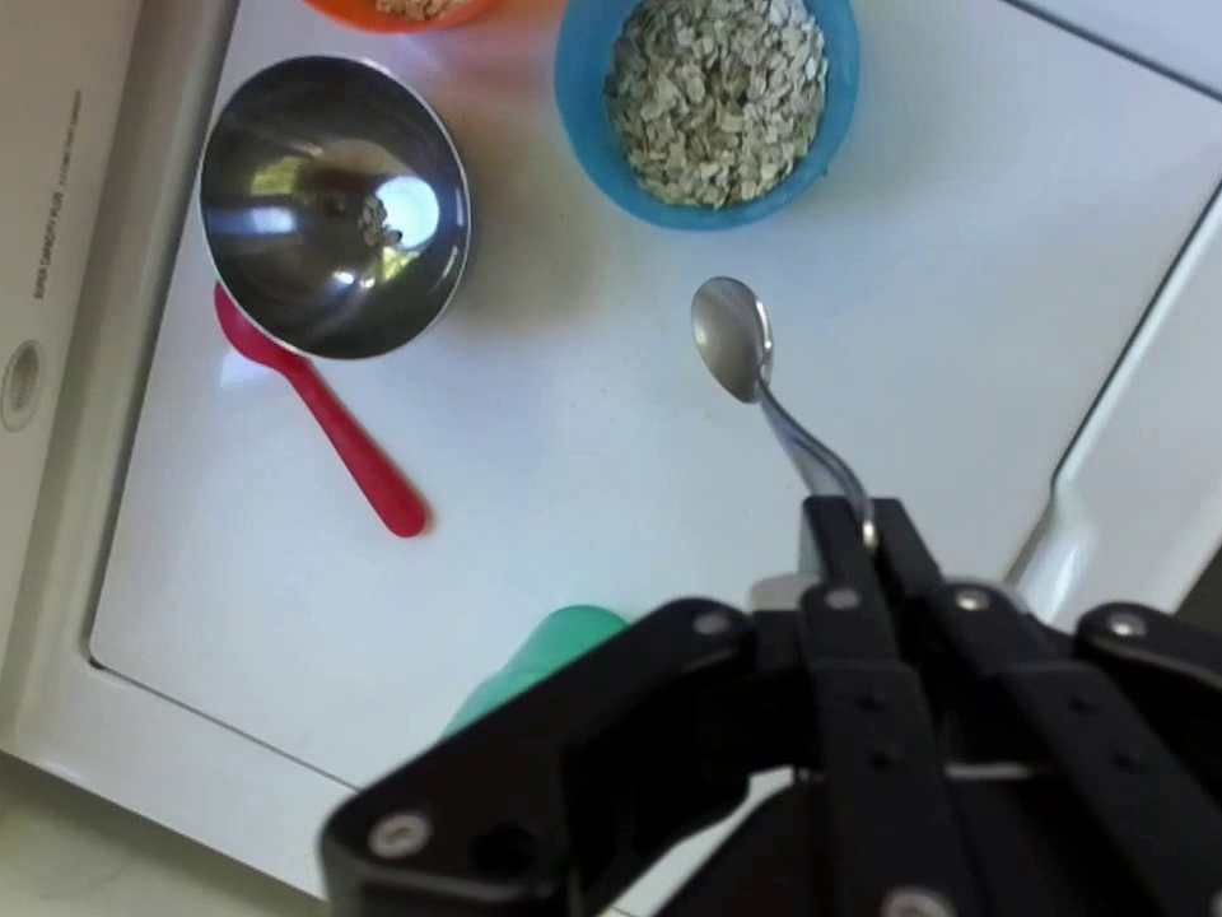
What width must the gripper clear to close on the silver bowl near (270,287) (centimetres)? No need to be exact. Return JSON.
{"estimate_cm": 11}
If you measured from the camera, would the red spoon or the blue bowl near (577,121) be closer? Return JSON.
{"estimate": "blue bowl"}
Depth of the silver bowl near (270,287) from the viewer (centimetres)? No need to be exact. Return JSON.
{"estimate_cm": 40}
